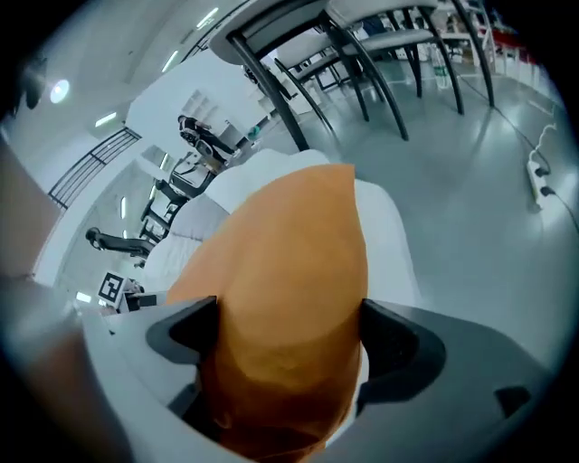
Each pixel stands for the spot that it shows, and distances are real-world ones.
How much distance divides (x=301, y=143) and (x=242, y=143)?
13.159 ft

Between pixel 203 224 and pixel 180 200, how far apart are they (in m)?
2.637

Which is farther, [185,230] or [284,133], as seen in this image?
[284,133]

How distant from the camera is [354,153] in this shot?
59.3cm

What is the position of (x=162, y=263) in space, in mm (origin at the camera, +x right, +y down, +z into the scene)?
(-536, 130, 461)

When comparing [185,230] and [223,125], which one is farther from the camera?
[223,125]

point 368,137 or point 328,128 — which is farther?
point 328,128

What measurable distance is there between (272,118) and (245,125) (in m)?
0.893

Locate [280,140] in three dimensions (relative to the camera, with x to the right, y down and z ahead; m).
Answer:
(-0.080, -1.079, 1.406)

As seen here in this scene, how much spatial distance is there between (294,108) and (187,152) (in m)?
3.653

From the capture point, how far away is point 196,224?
1.821ft

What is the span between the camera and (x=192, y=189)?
3.081 m

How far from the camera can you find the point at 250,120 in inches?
117.45

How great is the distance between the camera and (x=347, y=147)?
2.093 ft

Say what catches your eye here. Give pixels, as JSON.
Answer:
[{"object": "pillow", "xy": [290, 289]}]

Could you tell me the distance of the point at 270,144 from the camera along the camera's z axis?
1.584 meters

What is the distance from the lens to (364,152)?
0.553 metres

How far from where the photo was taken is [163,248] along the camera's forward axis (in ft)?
1.632
